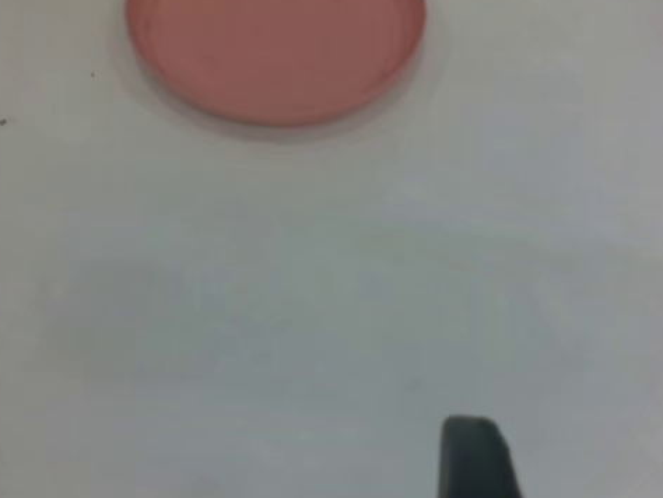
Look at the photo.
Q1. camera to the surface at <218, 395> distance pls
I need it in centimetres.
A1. ~45.6 cm

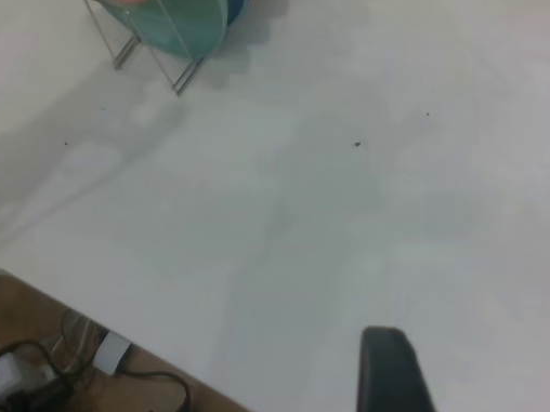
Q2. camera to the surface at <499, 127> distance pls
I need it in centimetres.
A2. ~56.6 cm

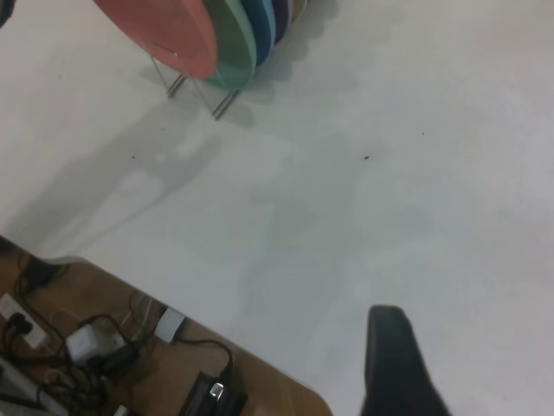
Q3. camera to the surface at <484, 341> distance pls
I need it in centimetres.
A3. ~46.4 cm

